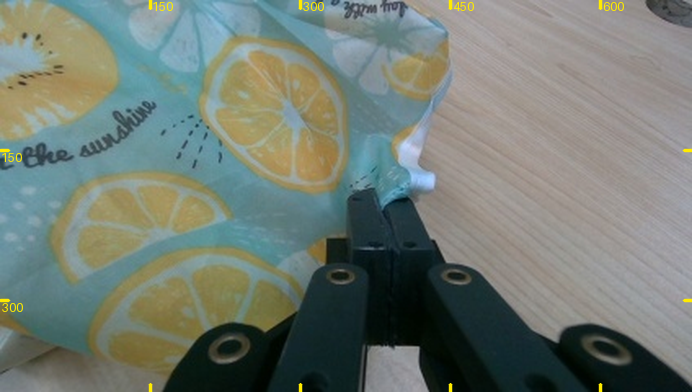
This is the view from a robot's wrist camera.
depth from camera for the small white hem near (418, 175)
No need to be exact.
124 millimetres
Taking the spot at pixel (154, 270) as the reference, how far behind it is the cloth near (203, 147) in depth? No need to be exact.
41 millimetres
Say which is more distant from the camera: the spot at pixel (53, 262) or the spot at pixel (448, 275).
the spot at pixel (53, 262)
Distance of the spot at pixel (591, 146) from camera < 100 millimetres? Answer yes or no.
no
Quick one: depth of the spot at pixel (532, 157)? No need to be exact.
191 millimetres
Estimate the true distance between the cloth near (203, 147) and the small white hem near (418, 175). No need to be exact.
84 millimetres
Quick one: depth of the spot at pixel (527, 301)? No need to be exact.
147 millimetres
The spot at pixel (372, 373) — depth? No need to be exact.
129 millimetres
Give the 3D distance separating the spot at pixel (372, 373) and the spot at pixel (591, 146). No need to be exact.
175 millimetres
